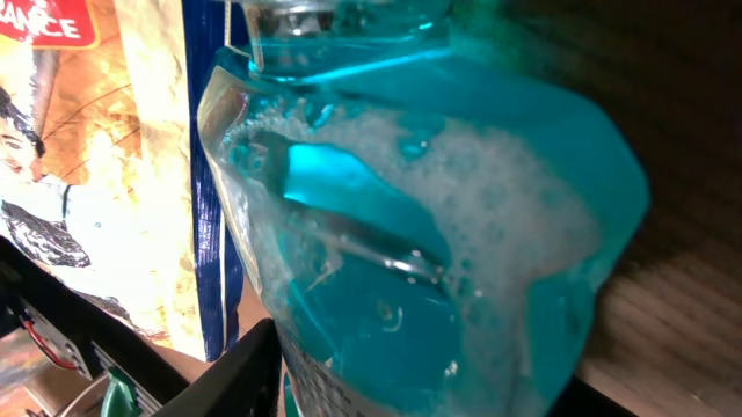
Input: How much up or down, in end-effector terms, separates the jaws' aim from the blue bottle near (431, 184) (centimeters)?
Output: Up by 5.0 cm
Input: Left or right of the gripper: the blue bottle near (431, 184)?
Output: Right
Input: Where along the depth axis is the blue bottle near (431, 184), counting from the camera (centimeters)?
Output: 5.8 cm
